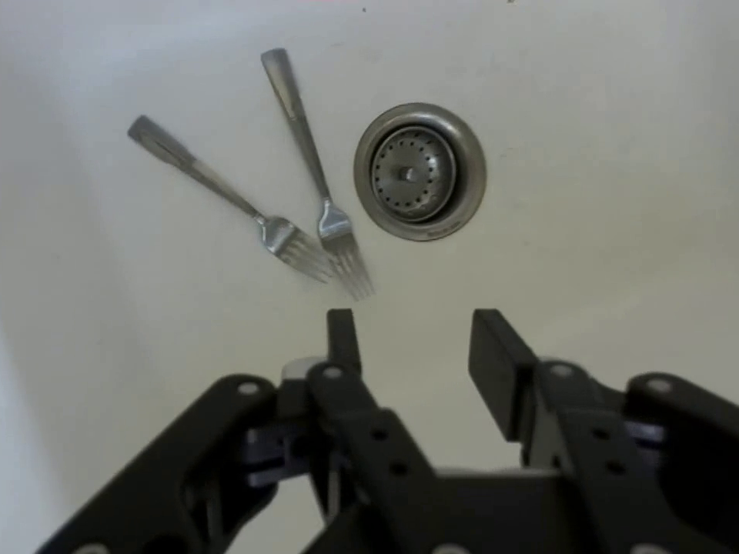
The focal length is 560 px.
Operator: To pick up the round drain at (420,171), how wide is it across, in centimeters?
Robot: 11.2
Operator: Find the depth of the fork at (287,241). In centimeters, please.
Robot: 44.2
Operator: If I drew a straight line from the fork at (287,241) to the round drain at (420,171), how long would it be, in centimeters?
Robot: 13.1
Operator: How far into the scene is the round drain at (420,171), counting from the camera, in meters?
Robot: 0.477
